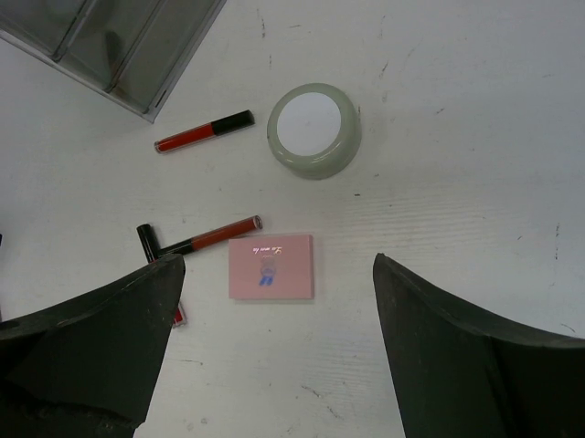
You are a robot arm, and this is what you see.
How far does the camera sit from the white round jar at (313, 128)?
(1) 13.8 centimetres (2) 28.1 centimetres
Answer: 2
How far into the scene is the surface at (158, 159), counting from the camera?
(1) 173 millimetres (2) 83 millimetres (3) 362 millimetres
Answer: 3
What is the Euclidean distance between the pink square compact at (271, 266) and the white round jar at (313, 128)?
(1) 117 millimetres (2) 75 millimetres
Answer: 1
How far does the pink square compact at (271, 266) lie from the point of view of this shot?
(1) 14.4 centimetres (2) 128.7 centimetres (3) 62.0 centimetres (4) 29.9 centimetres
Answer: 4
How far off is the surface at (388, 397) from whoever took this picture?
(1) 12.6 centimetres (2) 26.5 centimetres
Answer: 2
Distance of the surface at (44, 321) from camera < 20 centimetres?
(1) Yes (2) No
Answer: 1
